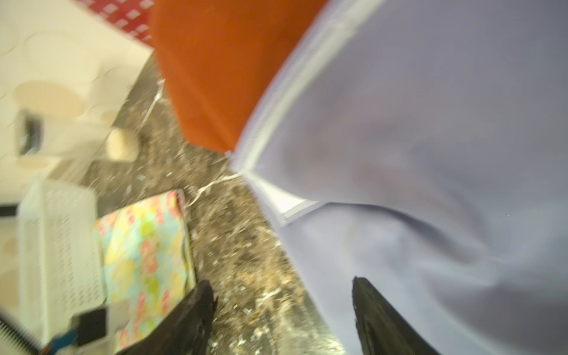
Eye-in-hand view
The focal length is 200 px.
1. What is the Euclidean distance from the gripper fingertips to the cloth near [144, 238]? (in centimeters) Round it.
42
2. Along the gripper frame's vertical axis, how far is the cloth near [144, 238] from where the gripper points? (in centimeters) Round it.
down: 20
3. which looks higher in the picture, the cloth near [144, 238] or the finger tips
the cloth near [144, 238]
